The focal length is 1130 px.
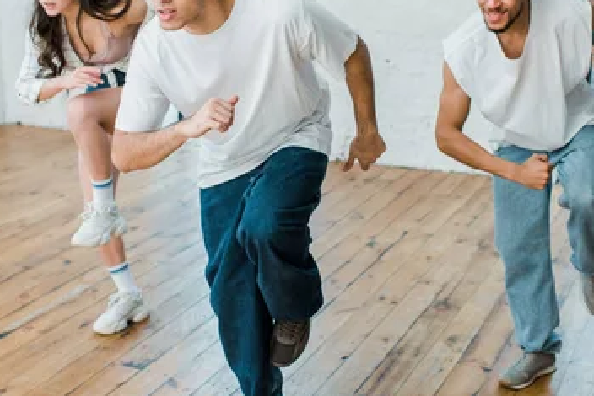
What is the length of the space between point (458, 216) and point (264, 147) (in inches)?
98.0

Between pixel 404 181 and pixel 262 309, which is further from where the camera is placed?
pixel 404 181

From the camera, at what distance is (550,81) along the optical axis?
325cm

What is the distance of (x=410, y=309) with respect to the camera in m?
4.19

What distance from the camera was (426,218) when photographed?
5311 mm

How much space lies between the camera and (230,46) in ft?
9.56

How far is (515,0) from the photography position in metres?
3.14

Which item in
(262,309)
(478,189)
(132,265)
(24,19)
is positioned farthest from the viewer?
(24,19)

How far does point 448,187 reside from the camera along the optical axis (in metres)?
5.86

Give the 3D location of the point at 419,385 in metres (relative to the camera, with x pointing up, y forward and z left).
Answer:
(-0.59, 3.56, -0.38)

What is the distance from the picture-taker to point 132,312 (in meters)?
4.04

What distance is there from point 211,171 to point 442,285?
5.28 feet

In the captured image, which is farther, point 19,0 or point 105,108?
point 19,0

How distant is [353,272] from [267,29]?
1.82 m

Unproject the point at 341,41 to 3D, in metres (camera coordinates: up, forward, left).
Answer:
(0.43, 3.06, -0.12)

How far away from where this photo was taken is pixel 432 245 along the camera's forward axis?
4.91 meters

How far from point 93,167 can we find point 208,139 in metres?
0.92

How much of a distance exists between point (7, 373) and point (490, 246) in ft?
7.08

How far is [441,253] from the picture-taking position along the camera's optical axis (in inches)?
189

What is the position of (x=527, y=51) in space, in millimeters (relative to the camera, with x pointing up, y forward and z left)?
(424, 3231, -665)

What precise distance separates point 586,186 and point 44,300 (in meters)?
2.10

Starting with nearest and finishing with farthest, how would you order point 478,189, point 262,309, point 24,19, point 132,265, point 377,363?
point 262,309 < point 377,363 < point 132,265 < point 478,189 < point 24,19

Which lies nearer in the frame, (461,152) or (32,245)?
(461,152)
